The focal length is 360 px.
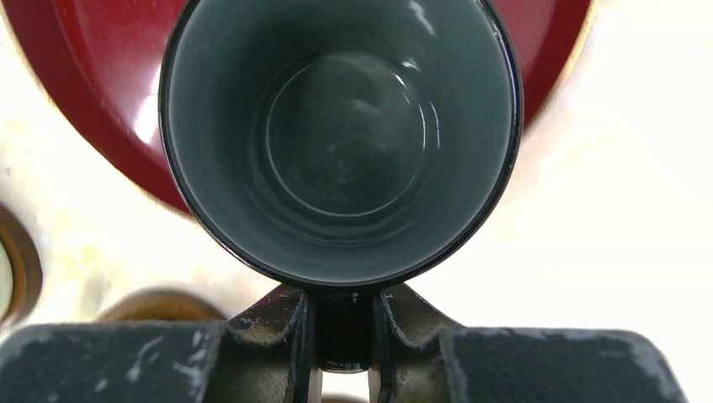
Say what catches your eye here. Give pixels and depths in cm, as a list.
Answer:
- dark charcoal cup [340, 142]: 13.2 cm

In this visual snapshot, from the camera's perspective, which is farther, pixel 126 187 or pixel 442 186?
pixel 126 187

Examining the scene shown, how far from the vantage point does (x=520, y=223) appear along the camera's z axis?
22.4 cm

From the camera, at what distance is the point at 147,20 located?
0.203m

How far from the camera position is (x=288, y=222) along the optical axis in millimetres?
121

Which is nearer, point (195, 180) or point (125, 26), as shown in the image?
point (195, 180)

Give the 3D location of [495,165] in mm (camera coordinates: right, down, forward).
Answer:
(36, -10, 95)

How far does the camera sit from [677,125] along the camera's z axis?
20.8cm

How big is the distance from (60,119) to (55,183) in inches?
1.63

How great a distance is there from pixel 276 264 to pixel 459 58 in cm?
7.8

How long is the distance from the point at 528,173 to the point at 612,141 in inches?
2.01

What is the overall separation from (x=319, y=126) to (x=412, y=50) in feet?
0.133

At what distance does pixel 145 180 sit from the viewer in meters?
0.210

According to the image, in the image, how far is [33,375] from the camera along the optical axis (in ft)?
0.103

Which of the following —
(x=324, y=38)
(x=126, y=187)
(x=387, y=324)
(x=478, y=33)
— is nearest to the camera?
(x=387, y=324)

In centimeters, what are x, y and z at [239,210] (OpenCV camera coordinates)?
(-3.5, 0.2, 10.8)

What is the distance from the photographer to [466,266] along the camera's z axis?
0.231 m

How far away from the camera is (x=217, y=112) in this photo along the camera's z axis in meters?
0.109
